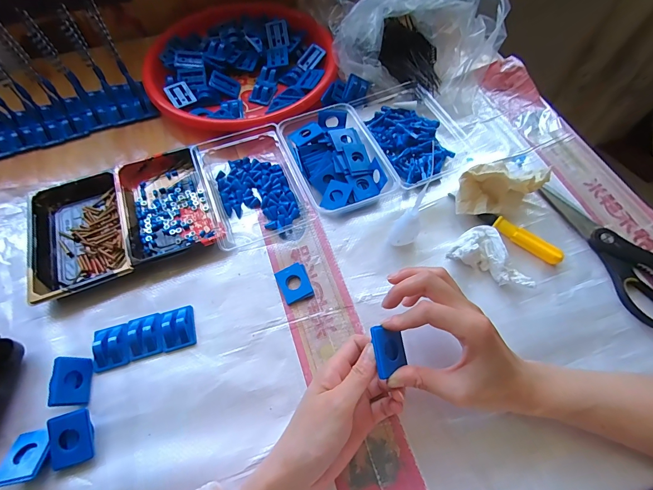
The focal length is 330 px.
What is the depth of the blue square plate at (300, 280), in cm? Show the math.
Edges: (287, 266), (300, 300)
Real span: about 4.2 cm
Span in the image = sqrt((300 - 287)^2 + (300 - 266)^2) = 36 px
Depth = focal length * real span / span in the image = 330 * 4.2 / 36 = 38.5 cm
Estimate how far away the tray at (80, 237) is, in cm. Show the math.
Edges: (113, 172), (29, 303)
Real span: about 18.9 cm
Span in the image = sqrt((113 - 29)^2 + (303 - 172)^2) = 156 px
Depth = focal length * real span / span in the image = 330 * 18.9 / 156 = 40.0 cm
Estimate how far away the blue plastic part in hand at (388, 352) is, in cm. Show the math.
Edges: (376, 325), (387, 379)
Real span: about 4.9 cm
Span in the image = sqrt((387 - 376)^2 + (379 - 325)^2) = 55 px
Depth = focal length * real span / span in the image = 330 * 4.9 / 55 = 29.4 cm
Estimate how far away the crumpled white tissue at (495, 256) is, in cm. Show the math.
Edges: (453, 242), (535, 284)
Real span: about 10.4 cm
Span in the image = sqrt((535 - 453)^2 + (284 - 242)^2) = 92 px
Depth = focal length * real span / span in the image = 330 * 10.4 / 92 = 37.3 cm
